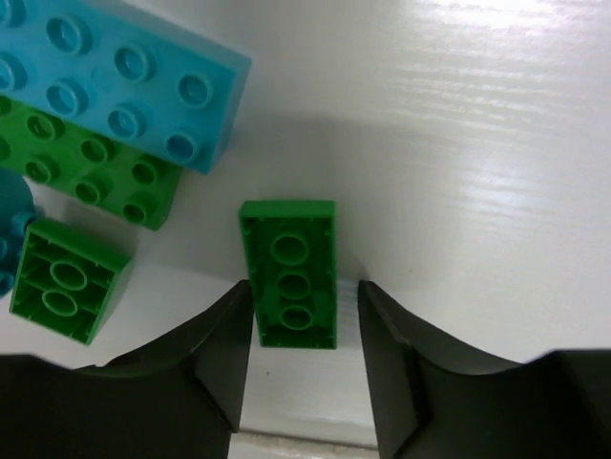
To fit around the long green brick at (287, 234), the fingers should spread 2.9 centimetres.
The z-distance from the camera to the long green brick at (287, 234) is 12.0 centimetres.
